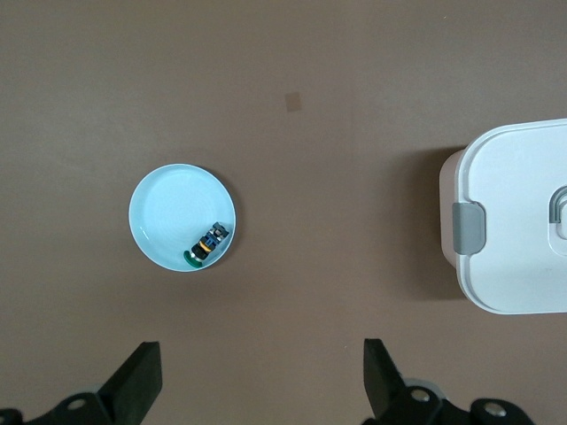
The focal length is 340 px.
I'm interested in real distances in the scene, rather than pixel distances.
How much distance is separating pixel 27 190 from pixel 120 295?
0.252m

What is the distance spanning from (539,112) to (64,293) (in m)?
0.877

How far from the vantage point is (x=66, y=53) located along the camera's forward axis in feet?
1.880

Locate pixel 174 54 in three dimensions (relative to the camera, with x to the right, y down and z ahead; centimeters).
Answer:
(-18.3, -26.6, 56.1)

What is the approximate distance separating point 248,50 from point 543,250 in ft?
1.651

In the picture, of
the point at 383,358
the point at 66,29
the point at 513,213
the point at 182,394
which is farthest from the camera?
the point at 182,394

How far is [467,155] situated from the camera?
0.408 metres

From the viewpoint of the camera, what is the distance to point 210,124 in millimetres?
573

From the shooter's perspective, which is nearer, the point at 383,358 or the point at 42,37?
the point at 383,358

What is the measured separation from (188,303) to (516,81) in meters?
0.659

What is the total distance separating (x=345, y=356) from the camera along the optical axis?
0.616 m

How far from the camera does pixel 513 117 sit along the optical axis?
53.9cm

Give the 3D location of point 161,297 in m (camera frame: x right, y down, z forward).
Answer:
(-0.227, 0.149, 0.624)

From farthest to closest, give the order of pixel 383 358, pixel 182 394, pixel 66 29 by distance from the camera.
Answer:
1. pixel 182 394
2. pixel 66 29
3. pixel 383 358

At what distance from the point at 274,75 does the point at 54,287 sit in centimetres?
55.5

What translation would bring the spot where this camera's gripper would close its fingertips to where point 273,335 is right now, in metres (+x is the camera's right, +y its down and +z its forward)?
(-0.013, 0.152, 0.455)

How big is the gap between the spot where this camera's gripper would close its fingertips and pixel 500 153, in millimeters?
376

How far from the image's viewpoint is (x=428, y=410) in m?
0.097

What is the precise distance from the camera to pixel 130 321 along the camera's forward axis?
25.01 inches

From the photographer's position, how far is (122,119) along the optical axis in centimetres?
58.2

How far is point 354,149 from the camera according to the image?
1.847ft

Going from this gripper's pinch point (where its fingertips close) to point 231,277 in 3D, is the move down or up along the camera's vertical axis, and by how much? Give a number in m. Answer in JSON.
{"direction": "down", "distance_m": 0.046}

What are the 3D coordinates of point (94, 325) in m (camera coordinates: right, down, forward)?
(-0.361, 0.205, 0.641)

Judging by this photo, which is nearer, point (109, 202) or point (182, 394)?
point (109, 202)

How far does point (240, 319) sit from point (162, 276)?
160 millimetres

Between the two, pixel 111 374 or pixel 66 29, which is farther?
pixel 111 374

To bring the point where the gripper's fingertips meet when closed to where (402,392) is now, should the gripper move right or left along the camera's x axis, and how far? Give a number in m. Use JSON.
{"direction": "right", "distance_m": 0.048}
